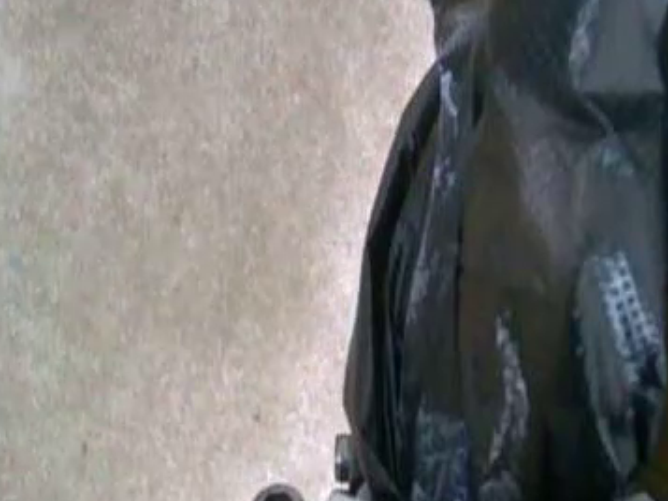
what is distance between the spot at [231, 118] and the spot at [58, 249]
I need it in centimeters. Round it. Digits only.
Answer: 16
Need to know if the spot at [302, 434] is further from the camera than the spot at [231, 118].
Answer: Yes
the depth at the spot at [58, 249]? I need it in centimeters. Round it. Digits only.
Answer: 45
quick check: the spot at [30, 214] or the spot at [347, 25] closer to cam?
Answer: spot at [30, 214]
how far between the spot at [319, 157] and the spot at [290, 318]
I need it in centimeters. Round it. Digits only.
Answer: 12
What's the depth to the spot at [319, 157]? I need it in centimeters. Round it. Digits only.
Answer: 60
